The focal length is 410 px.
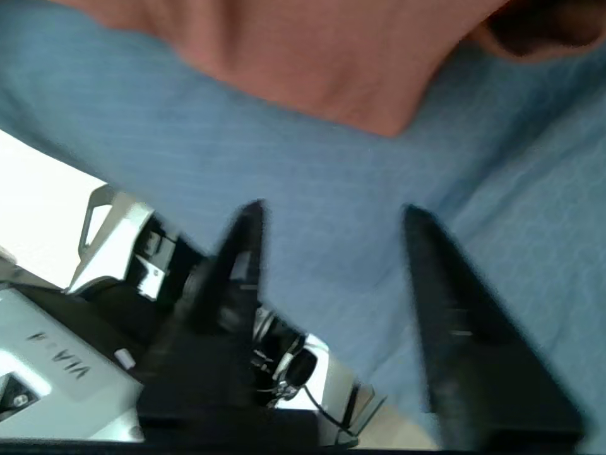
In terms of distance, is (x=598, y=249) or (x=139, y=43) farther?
(x=139, y=43)

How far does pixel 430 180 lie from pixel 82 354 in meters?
0.329

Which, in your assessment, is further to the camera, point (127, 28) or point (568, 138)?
point (127, 28)

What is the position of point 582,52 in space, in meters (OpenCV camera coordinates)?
(0.081, -0.051, 0.117)

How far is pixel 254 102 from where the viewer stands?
17.3 centimetres

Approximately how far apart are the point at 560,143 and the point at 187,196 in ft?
0.515

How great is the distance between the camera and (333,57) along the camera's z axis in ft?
0.447

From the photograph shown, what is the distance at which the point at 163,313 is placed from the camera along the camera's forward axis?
470 millimetres

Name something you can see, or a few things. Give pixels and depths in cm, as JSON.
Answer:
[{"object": "garment", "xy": [322, 62], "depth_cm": 13.9}]

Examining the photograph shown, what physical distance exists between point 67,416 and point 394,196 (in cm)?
28.3

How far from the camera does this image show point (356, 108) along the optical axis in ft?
0.480

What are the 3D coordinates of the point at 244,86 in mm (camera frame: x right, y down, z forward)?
(-23, -55, 157)

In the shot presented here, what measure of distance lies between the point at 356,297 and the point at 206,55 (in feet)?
0.380

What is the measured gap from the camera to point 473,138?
0.140 m

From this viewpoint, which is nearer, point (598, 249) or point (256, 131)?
point (598, 249)

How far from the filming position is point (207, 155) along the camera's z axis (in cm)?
18.9

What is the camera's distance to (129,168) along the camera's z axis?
21.1 cm

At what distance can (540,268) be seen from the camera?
0.448 feet
